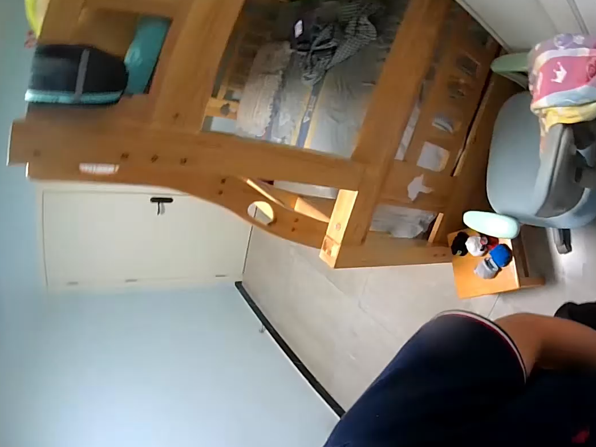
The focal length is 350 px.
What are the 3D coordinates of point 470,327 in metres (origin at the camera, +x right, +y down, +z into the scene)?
(0.166, 0.100, 0.300)

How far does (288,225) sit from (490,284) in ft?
2.456

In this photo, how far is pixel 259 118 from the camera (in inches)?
95.79

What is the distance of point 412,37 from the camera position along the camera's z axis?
82.5 cm

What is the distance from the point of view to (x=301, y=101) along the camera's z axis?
6.734 feet

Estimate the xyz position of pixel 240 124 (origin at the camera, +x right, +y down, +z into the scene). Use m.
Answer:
(-0.480, -0.774, 2.675)

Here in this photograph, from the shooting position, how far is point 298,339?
8.224ft

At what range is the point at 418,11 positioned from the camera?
2.612 feet

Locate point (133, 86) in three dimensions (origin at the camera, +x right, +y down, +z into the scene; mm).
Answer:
(-344, -275, 611)

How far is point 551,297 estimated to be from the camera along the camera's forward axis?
3.739 feet

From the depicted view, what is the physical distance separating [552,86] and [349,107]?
126.1 centimetres

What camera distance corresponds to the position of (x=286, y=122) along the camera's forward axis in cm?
218.9

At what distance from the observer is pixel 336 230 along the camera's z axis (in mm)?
1015

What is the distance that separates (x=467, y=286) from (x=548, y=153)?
2.642ft

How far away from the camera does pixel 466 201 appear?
1214mm
